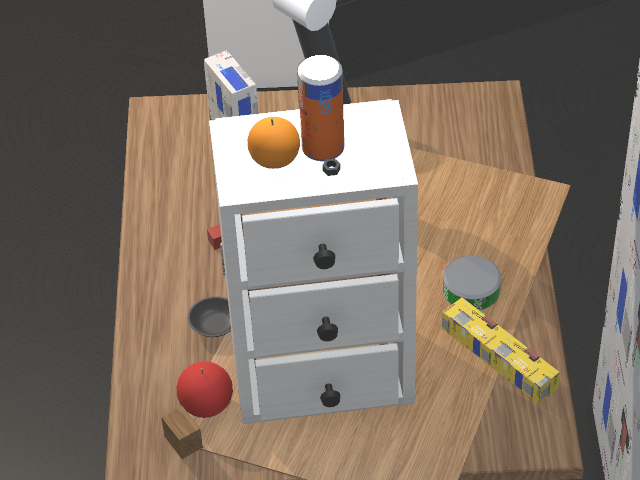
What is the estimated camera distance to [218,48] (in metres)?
4.163

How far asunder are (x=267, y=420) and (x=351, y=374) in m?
0.152

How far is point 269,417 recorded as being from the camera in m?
2.405

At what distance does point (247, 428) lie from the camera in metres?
2.422

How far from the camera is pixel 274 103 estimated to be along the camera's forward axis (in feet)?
9.442

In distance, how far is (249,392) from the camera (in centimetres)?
237.8

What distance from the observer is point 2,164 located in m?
4.111

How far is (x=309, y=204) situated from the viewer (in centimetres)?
212.6

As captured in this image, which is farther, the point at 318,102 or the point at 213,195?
the point at 213,195

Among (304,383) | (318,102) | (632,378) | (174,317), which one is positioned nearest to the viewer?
(318,102)

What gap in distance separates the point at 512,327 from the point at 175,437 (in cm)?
52.2

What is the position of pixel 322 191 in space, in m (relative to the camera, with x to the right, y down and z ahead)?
(0.003, -0.059, 2.121)

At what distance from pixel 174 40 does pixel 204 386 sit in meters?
2.138

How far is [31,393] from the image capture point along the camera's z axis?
364.1 cm

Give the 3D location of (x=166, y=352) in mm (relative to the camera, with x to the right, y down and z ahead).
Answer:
(-222, 163, 2523)

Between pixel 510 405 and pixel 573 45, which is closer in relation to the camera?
pixel 510 405

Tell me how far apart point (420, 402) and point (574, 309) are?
1.372 meters
